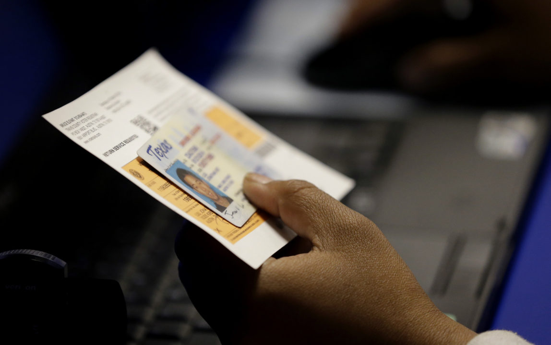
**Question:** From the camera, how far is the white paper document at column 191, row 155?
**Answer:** Roughly 10.9 inches.

